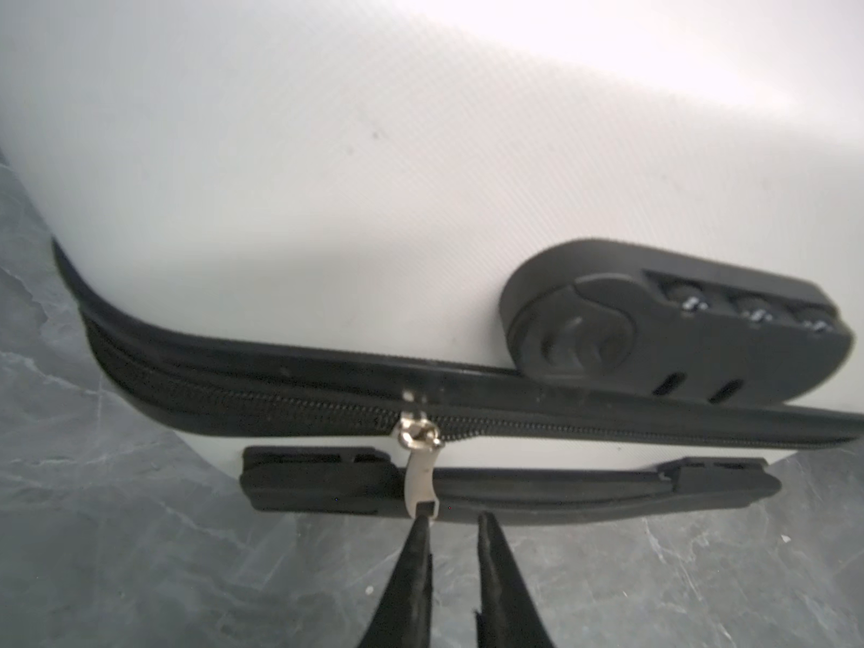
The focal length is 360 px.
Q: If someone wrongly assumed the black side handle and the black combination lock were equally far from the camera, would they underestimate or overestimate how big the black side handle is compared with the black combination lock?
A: underestimate
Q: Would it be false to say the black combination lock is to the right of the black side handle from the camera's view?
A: no
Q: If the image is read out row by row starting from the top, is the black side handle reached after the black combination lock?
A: yes
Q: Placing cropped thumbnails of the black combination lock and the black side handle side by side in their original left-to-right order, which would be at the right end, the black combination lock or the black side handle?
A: the black combination lock
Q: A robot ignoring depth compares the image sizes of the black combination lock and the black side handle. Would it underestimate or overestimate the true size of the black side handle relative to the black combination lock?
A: underestimate
